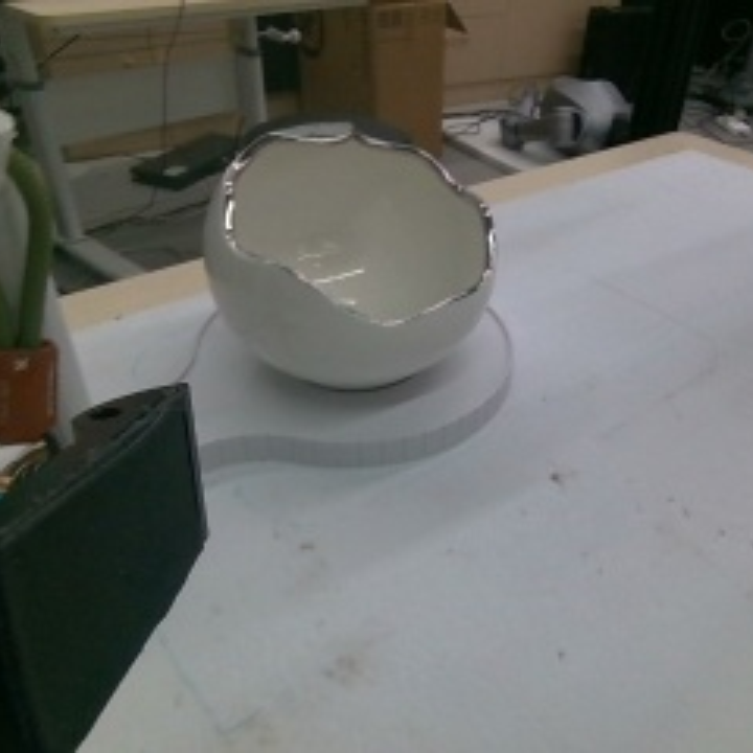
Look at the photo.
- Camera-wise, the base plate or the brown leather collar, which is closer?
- The brown leather collar.
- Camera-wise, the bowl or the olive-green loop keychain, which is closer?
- The olive-green loop keychain.
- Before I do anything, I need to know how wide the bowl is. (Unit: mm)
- About 130 millimetres.
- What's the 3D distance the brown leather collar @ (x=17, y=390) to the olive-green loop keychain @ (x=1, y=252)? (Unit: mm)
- About 44 millimetres.
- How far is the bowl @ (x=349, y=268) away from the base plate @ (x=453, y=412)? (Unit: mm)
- About 101 millimetres.
